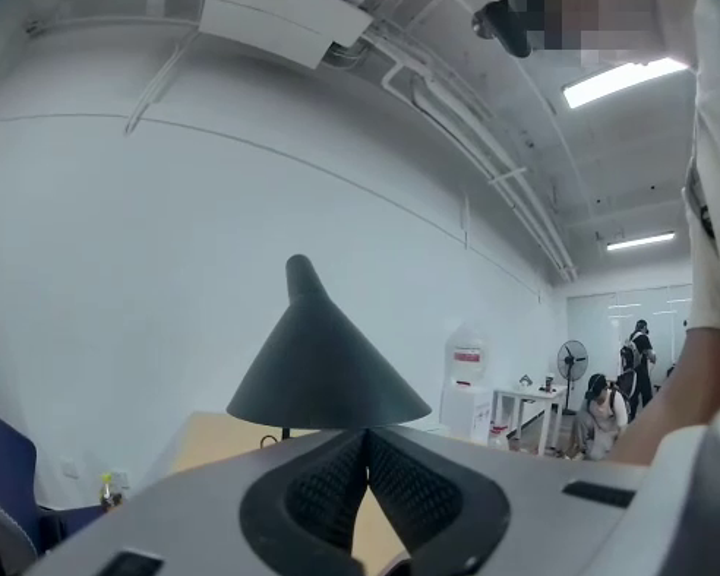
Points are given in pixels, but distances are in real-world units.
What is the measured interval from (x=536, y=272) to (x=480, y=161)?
2754 millimetres

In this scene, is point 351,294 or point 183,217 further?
point 351,294

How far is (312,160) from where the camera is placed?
1.264 m

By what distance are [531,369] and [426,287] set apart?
8.939 feet

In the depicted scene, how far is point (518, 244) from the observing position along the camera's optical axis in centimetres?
296.8

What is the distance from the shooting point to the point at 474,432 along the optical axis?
51.13 inches

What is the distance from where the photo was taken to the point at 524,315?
273.6 cm

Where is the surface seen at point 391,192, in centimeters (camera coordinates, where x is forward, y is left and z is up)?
(158.2, -23.2, 71.7)

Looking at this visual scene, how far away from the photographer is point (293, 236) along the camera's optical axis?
113.1 centimetres

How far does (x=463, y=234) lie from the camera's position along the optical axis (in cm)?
204.2

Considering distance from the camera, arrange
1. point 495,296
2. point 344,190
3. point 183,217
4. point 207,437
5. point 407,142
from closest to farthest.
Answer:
point 207,437
point 183,217
point 344,190
point 407,142
point 495,296

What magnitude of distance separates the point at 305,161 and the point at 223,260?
2.522 ft

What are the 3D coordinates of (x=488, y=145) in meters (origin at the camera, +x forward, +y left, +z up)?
(1.532, -1.048, 1.205)

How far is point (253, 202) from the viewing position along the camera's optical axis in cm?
104.1

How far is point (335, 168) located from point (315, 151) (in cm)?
17.1

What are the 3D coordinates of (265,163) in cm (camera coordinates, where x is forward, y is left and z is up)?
(110.3, 51.9, 70.5)

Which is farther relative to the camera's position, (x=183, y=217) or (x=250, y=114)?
(x=250, y=114)

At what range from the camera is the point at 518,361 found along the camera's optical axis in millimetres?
2451

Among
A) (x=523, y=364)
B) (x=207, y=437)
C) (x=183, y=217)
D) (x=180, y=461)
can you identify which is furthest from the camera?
(x=523, y=364)

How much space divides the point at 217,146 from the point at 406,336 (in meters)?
1.599

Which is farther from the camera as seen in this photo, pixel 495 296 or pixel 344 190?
pixel 495 296

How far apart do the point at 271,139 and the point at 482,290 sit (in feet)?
7.184

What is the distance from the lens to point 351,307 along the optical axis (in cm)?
125.2
